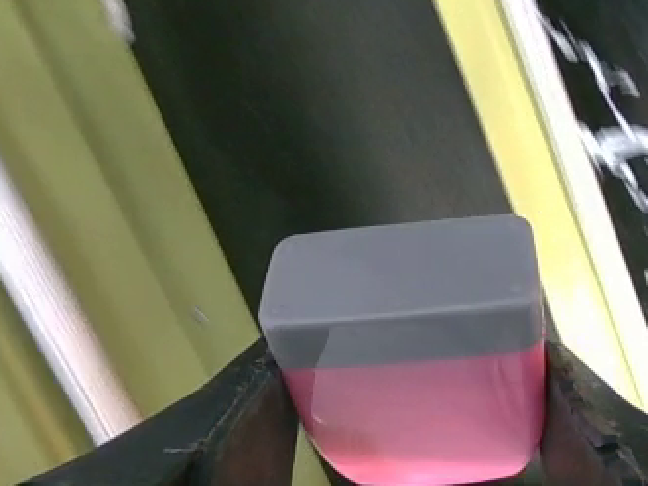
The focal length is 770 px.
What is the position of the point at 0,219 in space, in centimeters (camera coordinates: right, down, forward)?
(-6.8, -0.5, 17.4)

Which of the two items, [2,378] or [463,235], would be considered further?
[2,378]

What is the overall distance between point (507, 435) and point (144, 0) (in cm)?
20.6

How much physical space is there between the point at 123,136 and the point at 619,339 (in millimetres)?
170

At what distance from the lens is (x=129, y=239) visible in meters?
0.22

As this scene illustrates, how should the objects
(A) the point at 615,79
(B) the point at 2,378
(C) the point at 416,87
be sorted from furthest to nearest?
(C) the point at 416,87 → (A) the point at 615,79 → (B) the point at 2,378

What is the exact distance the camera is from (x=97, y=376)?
0.18 m

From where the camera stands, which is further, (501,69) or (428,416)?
(501,69)

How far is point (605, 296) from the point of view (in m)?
0.18

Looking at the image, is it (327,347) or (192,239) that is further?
(192,239)

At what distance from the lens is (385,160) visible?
272 millimetres

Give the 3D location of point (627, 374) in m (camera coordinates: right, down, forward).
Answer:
(0.076, 0.033, 0.185)

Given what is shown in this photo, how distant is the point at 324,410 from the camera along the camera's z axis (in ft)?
0.42

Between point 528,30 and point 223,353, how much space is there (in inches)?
6.11

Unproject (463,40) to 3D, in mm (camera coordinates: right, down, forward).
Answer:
(33, -47, 176)

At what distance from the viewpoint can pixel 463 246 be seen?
0.383 ft

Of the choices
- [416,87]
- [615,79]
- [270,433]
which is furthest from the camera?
[416,87]

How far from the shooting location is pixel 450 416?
0.13 m

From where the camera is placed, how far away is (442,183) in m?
0.27

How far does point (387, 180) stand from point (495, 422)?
156 millimetres

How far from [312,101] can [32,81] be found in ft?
0.30

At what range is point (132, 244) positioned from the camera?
0.22m

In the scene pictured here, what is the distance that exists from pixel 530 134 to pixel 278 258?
0.08m
